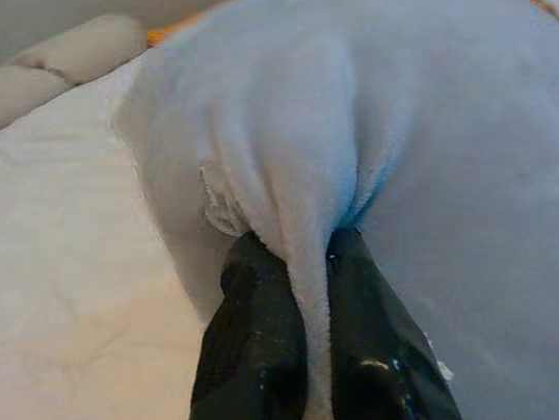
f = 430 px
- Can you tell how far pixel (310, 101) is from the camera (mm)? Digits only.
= 98
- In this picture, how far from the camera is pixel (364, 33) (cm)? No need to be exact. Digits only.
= 13
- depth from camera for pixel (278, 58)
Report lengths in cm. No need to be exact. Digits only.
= 12
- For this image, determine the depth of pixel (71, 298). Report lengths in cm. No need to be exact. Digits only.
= 38
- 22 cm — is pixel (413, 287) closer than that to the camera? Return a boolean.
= True
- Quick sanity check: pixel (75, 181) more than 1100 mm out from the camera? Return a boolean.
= False
